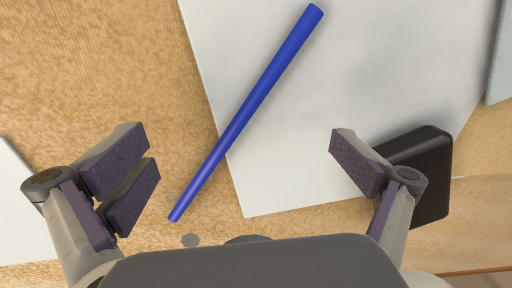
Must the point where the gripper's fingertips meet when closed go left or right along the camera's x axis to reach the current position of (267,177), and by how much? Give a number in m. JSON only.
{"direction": "right", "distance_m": 0.020}

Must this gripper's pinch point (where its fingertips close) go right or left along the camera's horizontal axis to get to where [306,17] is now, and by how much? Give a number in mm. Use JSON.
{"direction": "right", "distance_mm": 39}

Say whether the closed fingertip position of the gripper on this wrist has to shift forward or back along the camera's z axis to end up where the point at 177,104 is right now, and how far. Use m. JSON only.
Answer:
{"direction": "forward", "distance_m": 0.022}

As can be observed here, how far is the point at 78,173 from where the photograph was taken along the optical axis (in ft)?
0.265

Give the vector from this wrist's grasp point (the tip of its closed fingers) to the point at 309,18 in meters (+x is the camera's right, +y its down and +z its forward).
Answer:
(0.041, -0.078, -0.014)

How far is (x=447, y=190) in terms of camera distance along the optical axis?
0.185 metres

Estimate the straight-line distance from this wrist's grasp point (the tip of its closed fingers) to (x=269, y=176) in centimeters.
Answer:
7.3

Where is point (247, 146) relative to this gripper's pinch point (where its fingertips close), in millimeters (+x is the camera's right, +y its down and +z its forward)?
(1, 1, 42)

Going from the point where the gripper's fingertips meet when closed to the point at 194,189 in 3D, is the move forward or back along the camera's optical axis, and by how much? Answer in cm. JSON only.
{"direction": "forward", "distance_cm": 4.7}

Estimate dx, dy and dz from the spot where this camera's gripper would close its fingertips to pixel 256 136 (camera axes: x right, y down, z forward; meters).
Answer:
(0.009, -0.008, 0.038)

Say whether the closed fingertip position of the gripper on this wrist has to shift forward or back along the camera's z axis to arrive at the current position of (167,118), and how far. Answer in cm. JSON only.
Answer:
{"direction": "forward", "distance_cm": 2.7}

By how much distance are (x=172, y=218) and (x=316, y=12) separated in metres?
0.212

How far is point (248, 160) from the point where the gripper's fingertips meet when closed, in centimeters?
5.2

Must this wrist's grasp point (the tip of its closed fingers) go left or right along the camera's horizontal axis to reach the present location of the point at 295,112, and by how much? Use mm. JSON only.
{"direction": "right", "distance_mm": 41}

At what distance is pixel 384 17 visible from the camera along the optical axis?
0.434 ft

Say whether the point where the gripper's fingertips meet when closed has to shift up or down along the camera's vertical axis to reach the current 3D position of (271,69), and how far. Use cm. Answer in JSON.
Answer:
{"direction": "up", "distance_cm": 5.2}

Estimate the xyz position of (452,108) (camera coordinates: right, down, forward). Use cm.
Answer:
(17.6, -3.2, 17.4)

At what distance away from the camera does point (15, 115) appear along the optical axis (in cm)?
14.8
